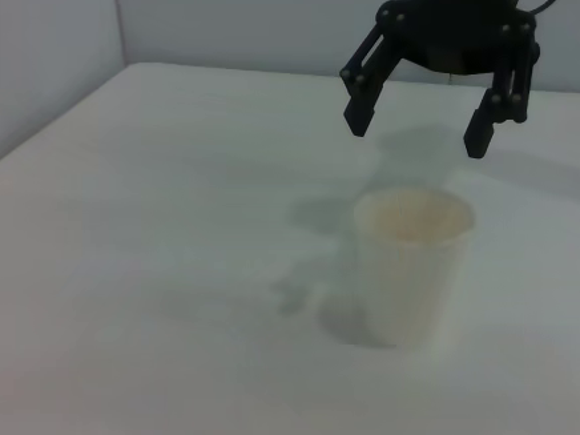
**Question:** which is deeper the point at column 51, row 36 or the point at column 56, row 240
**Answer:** The point at column 51, row 36

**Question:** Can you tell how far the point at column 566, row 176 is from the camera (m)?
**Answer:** 0.703 metres

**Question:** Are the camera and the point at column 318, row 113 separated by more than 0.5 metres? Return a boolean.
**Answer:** True

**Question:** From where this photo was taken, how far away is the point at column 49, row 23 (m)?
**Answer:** 0.784 metres

